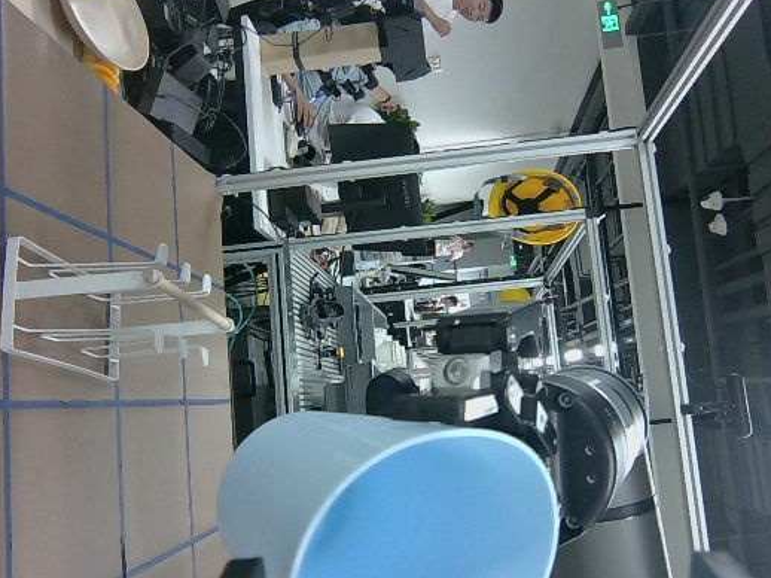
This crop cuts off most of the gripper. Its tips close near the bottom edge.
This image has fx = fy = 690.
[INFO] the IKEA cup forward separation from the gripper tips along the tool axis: 10.2 cm
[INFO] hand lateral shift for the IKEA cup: left 2.0 cm
